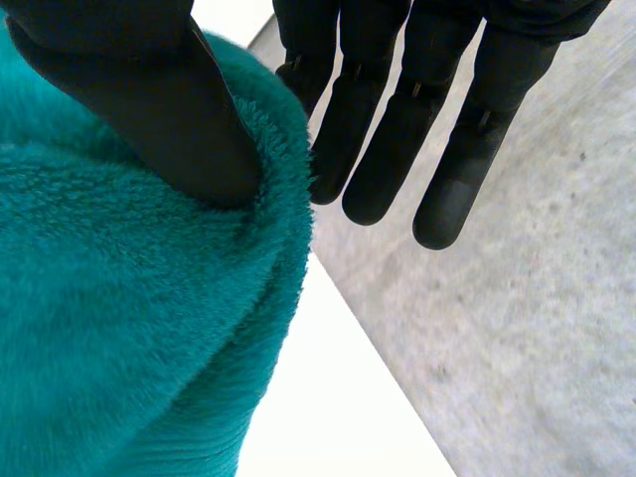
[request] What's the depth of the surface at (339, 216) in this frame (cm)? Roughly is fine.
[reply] Roughly 74 cm.
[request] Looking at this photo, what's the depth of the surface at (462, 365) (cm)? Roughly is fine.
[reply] I'd say 60 cm.
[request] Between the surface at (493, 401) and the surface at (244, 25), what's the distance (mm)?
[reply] I get 874 mm.
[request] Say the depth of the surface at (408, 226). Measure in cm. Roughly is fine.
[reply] Roughly 66 cm from the viewpoint.
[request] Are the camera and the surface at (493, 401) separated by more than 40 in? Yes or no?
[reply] No
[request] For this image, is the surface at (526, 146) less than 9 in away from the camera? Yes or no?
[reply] No
